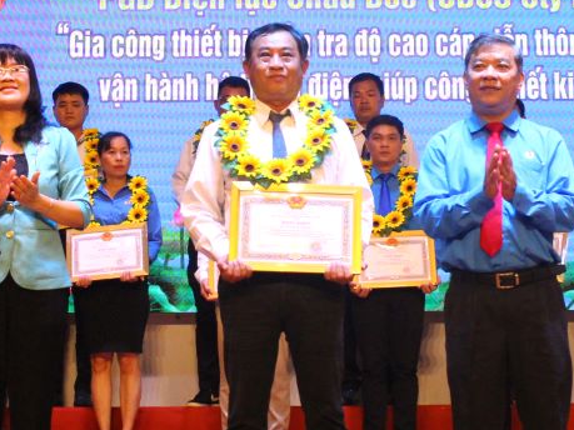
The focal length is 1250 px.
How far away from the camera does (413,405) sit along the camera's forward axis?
5627 mm

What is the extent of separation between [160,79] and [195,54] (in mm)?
234

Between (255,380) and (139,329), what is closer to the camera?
(255,380)

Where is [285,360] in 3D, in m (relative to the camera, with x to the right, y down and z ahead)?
(0.00, 0.66, 5.72)

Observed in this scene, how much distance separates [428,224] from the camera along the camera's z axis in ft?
12.2

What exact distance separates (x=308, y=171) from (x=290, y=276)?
328 mm

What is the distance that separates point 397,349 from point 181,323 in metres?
1.52

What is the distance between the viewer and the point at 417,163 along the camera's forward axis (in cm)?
621

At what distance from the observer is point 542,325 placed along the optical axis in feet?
11.9

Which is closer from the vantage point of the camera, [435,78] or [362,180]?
[362,180]

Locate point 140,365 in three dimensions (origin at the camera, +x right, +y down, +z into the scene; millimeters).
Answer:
(-752, 774, 6494)

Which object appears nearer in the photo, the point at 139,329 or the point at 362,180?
the point at 362,180

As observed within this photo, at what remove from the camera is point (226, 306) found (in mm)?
3660

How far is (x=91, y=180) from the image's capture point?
6014 mm

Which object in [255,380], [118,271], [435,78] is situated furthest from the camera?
[435,78]

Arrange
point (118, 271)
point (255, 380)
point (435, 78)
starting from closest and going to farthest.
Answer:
point (255, 380) < point (118, 271) < point (435, 78)

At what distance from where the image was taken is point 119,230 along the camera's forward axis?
226 inches

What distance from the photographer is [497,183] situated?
3.52 metres

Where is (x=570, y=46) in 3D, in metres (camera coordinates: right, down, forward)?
(1.55, -0.92, 6.70)

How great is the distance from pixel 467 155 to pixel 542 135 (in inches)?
9.6

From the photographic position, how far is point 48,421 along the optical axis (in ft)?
11.8

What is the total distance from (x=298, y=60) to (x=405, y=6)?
3157 mm

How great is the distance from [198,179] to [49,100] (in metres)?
3.23
